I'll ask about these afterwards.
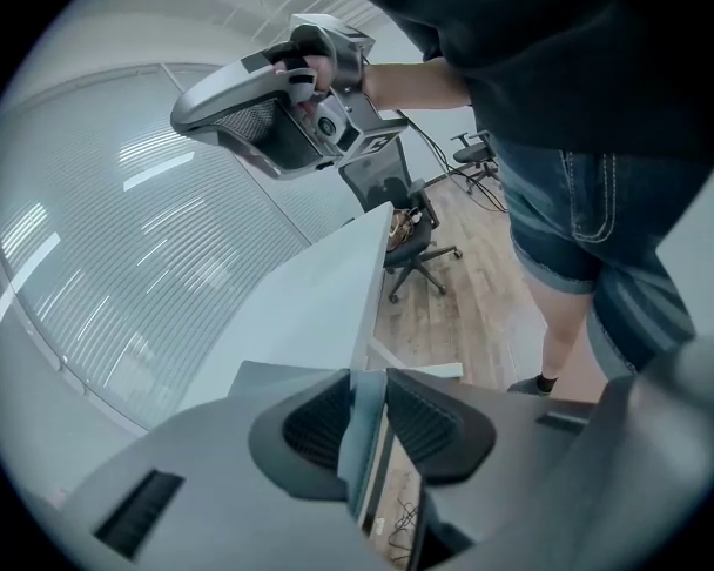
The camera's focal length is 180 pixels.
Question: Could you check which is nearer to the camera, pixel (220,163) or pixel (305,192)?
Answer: Pixel (220,163).

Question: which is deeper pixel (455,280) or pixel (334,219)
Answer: Pixel (334,219).

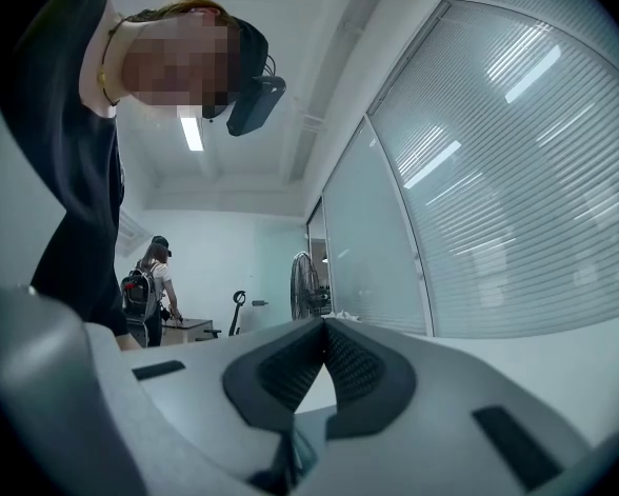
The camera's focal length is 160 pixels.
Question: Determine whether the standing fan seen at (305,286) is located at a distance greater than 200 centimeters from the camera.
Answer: Nope.

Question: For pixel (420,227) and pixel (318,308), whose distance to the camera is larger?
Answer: Pixel (318,308).

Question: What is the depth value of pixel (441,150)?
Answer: 49.3 centimeters.

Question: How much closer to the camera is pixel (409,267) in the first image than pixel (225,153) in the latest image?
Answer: 117.3 centimeters.

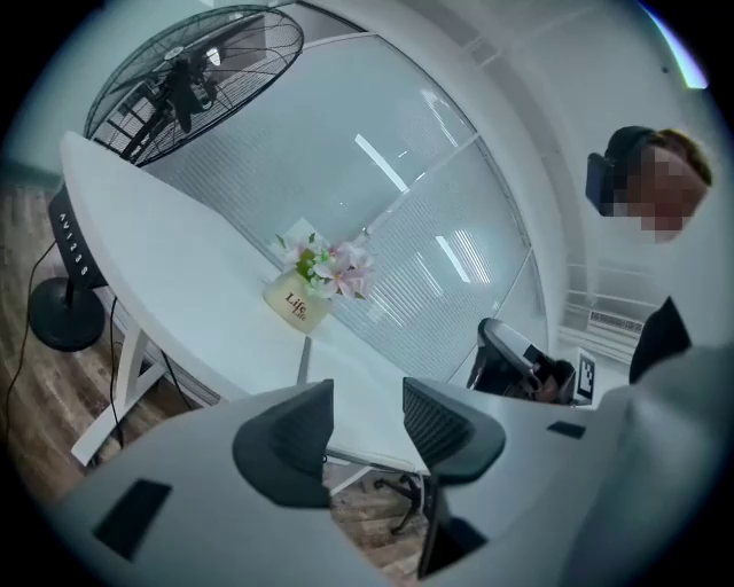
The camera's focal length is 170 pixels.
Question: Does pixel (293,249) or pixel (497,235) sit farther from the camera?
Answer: Pixel (497,235).

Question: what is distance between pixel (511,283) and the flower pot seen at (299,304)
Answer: 154.3 centimeters.

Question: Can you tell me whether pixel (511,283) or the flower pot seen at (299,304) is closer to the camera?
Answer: The flower pot seen at (299,304).

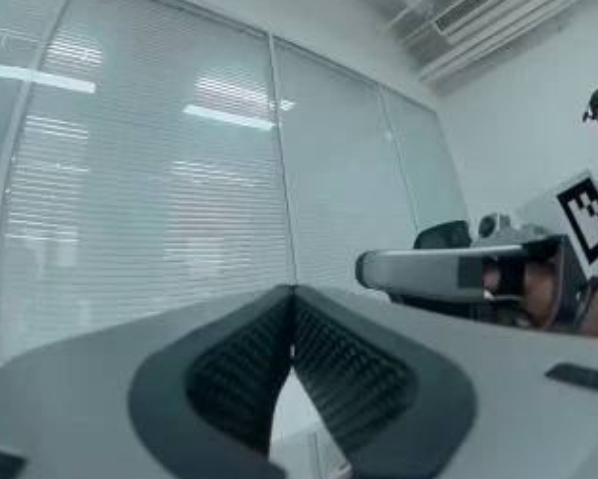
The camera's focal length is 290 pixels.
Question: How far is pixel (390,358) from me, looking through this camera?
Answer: 8.5 centimeters.

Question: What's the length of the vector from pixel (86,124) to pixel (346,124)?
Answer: 137.3 centimeters.

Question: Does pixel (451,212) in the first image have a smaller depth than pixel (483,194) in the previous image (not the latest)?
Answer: Nope.

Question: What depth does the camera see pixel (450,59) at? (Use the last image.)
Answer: 213.7 centimeters.

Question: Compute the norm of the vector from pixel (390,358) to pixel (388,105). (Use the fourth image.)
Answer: 225.8 centimeters.

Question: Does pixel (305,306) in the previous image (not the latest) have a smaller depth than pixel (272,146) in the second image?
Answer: Yep.

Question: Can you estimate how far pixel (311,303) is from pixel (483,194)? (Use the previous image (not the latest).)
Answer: 130.8 centimeters.

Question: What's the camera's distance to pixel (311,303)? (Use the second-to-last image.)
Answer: 28.8 centimeters.

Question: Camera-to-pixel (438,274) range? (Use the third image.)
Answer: 91.6 centimeters.

